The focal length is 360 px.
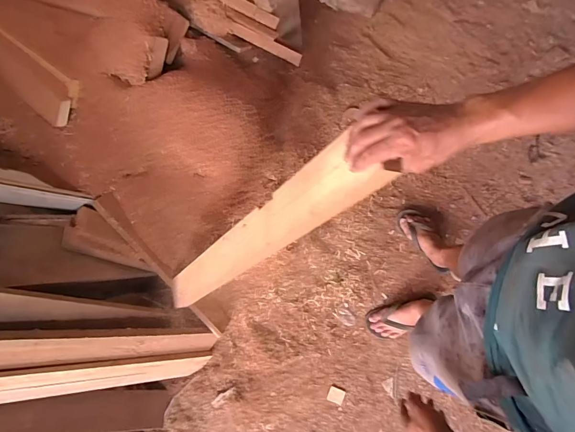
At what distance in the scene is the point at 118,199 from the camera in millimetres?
1131

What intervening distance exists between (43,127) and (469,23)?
5.644 ft

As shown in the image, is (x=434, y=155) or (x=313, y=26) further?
(x=313, y=26)

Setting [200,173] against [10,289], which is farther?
[200,173]

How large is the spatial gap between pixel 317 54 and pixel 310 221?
1.169 m

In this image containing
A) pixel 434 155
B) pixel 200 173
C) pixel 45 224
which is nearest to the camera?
pixel 434 155

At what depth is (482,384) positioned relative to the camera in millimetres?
529

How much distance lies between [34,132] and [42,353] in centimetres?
63.7

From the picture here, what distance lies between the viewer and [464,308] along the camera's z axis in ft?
2.082

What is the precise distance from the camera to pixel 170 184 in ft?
3.860

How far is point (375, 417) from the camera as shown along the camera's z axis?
1.259 meters

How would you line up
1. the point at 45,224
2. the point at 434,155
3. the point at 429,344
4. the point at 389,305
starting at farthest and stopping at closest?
the point at 389,305, the point at 45,224, the point at 429,344, the point at 434,155

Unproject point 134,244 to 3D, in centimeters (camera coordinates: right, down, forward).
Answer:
(-47.4, 9.0, 111.5)

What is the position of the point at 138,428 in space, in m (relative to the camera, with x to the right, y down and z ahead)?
(-0.487, 0.695, 1.177)

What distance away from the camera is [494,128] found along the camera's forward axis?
17.05 inches

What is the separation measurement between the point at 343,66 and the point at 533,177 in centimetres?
89.3

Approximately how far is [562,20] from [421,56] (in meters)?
0.628

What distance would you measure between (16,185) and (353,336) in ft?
3.754

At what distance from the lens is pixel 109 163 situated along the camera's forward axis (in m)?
1.117

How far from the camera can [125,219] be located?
3.674 feet

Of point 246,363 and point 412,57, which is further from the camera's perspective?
point 412,57

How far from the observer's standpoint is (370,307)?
1.328 m

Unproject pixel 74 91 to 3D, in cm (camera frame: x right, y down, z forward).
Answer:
(-61.6, -35.9, 103.9)
